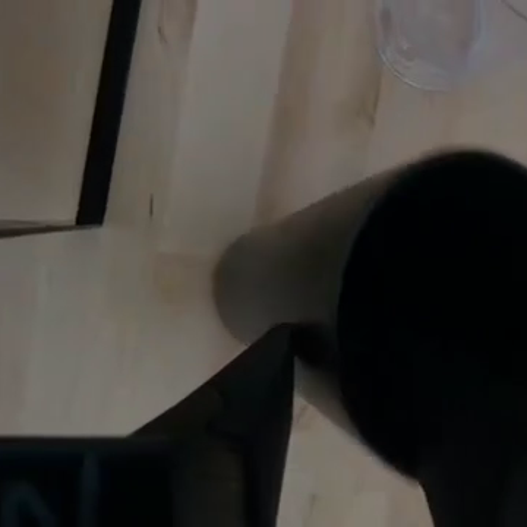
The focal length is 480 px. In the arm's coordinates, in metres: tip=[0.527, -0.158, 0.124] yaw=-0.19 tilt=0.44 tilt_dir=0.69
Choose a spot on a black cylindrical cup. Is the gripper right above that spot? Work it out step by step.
Black cylindrical cup: pixel (420, 243)
Where the gripper would land: (252, 306)
Error right in the image ~ 0.034 m
Error up in the image ~ 0.027 m
Image right, in the arm's axes = (cos(yaw), sin(yaw)) = (cos(-0.19), sin(-0.19)) = (0.982, -0.189)
Image up, in the arm's axes = (-sin(yaw), cos(yaw)) = (0.189, 0.982)
Move = error right * image right + error up * image up = 0.034 * (0.982, -0.189) + 0.027 * (0.189, 0.982) = (0.038, 0.020) m
Target = tip + move = (0.527, -0.158) + (0.038, 0.020) = (0.565, -0.138) m
Distance to move = sqrt(0.038**2 + 0.020**2) = 0.043 m
Lined up (within 0.02 m)? 0.043 >= 0.02, so no
